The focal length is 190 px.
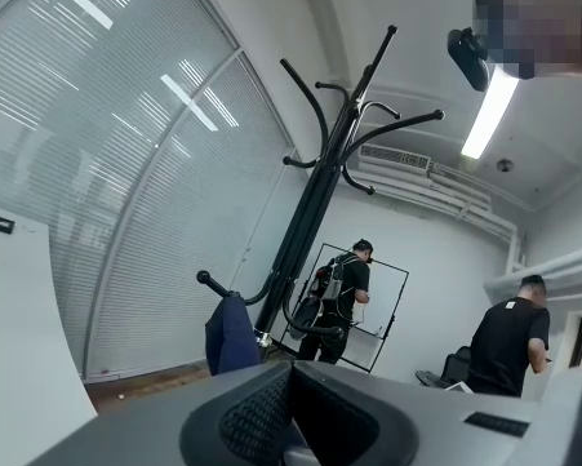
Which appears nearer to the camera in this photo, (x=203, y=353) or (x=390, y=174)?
(x=203, y=353)

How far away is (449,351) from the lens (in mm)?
1774

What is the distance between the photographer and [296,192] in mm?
2230

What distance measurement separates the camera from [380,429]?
0.04 metres

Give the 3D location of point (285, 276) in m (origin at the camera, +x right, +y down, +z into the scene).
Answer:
(-0.009, 0.075, 0.327)

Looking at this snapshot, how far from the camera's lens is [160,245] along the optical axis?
1.03 m

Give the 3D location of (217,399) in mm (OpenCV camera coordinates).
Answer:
(-29, 62, 55)

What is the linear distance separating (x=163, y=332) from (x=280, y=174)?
1.67 meters

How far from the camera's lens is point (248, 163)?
149.4 centimetres

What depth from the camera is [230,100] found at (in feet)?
3.84

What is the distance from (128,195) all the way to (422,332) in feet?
10.12

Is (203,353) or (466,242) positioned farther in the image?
(466,242)

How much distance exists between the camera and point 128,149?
75.9 centimetres

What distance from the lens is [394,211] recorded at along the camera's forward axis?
2647mm

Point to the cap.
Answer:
(227, 333)

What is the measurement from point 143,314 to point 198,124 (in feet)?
3.92

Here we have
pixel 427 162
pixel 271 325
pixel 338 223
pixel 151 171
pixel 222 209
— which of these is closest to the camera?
pixel 271 325

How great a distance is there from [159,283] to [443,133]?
2.94 metres
